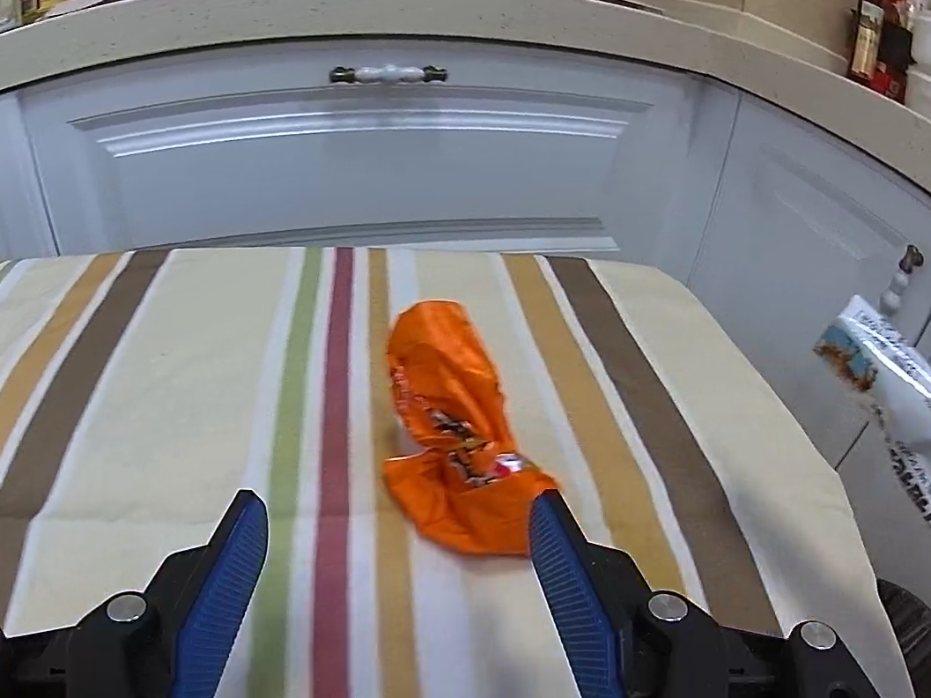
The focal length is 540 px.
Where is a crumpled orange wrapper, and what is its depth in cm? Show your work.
Pixel: (456, 441)
Opposite edges: (390, 332), (509, 557)
Apparent size = √((509 - 390)² + (557 - 332)²) = 255 px
Physical size ≈ 8.5 cm
Depth = focal length × physical size / apparent size = 540 × 8.5 / 255 = 18.0 cm
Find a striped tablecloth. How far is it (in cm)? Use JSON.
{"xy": [47, 415], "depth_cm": 22.3}
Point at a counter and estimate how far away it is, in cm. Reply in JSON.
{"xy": [399, 10], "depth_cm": 44.3}
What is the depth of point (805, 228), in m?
0.457
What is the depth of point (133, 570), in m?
0.167
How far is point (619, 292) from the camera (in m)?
0.327
